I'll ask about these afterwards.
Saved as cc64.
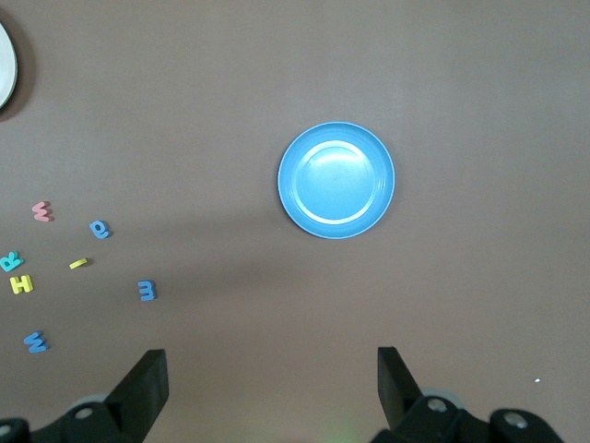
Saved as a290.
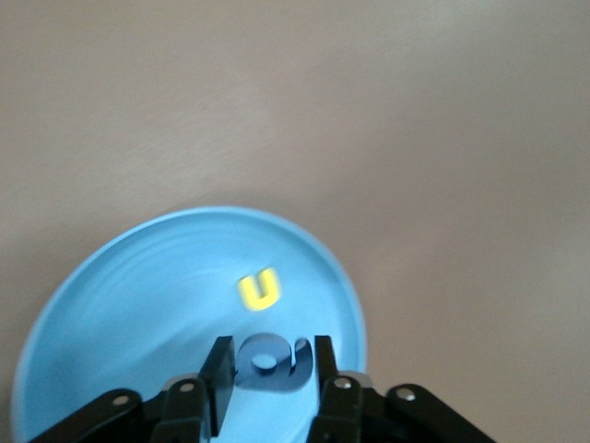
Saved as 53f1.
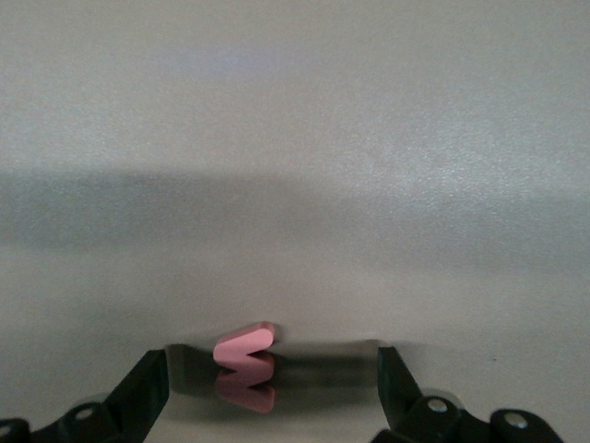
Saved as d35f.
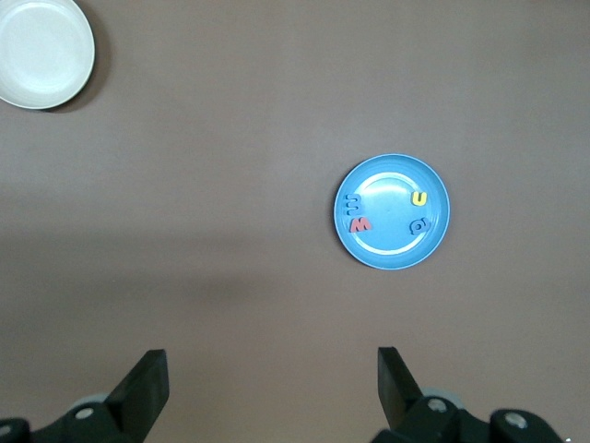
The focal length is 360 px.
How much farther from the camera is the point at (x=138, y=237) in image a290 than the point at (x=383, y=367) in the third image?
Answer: 59 mm.
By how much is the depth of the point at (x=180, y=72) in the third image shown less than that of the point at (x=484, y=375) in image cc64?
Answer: 547 mm.
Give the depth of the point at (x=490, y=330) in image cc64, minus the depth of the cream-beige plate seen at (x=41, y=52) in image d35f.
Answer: 93 mm.
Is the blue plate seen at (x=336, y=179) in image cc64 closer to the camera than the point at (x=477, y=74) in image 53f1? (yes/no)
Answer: No.
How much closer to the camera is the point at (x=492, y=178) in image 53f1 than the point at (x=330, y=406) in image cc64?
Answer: 552 mm.
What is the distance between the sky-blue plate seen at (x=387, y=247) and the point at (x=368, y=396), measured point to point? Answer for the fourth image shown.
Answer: 280 mm.
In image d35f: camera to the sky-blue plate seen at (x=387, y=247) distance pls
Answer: 626 mm.
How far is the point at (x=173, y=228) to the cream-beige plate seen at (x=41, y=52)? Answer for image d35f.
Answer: 354 mm.
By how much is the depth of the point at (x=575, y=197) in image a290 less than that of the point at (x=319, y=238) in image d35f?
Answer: 267 mm.
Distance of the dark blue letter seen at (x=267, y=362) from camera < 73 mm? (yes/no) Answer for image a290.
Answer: No.
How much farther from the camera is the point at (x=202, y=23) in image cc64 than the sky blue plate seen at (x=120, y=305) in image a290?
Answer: 377 mm.
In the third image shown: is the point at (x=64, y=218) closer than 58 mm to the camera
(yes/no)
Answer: No.
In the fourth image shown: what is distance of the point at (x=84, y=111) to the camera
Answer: 605 mm.
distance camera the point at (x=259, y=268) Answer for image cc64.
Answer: 649 mm.
